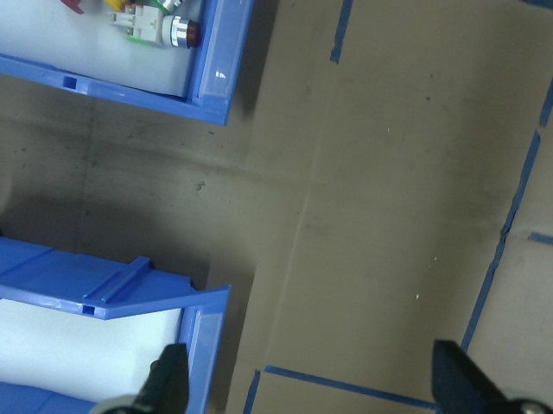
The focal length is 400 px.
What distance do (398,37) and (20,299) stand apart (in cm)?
44.6

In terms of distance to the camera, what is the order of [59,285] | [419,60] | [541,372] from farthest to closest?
1. [541,372]
2. [419,60]
3. [59,285]

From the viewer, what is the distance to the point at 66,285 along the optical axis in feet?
1.25

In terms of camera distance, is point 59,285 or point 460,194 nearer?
point 59,285

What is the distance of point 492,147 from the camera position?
1.452ft

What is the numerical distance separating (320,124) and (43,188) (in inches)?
12.99

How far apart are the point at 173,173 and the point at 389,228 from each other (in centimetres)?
25.8

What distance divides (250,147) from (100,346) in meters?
0.30

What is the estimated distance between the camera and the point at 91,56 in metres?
0.41

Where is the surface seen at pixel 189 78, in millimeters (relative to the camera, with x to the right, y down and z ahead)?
(-94, -134, 415)

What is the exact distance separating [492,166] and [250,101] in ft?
0.92

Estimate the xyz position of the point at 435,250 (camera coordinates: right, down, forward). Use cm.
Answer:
(18.2, 5.2, 46.7)

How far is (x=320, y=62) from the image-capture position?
0.43 metres

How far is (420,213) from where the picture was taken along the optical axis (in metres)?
0.46

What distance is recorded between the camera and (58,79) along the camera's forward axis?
12.28 inches

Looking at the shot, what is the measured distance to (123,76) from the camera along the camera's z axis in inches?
16.43

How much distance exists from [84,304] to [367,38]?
381 millimetres

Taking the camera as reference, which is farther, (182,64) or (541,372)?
(541,372)

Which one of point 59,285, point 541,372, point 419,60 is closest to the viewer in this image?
point 59,285

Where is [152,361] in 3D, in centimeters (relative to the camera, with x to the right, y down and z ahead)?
(-15.3, 18.7, 47.8)

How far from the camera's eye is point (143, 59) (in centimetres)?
41.3

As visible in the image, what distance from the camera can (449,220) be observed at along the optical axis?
46.0 cm
